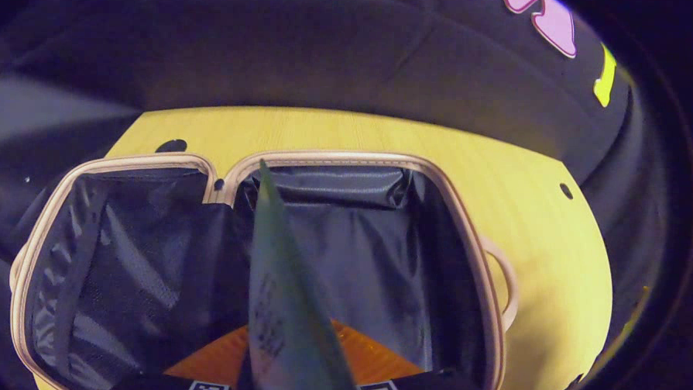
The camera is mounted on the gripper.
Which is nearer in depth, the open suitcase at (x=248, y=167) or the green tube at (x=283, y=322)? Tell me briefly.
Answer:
Looks like the green tube.
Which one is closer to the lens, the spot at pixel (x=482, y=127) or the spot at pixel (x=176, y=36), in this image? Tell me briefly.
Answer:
The spot at pixel (x=176, y=36).
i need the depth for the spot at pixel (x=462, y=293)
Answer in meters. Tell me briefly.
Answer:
Looks like 0.190 metres.
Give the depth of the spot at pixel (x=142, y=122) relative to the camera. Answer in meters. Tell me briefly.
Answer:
Around 0.343 metres.
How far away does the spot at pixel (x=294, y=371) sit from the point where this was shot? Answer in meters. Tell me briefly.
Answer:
I'd estimate 0.068 metres.
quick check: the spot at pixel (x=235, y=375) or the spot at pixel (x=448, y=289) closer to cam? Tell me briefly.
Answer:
Going with the spot at pixel (x=235, y=375).
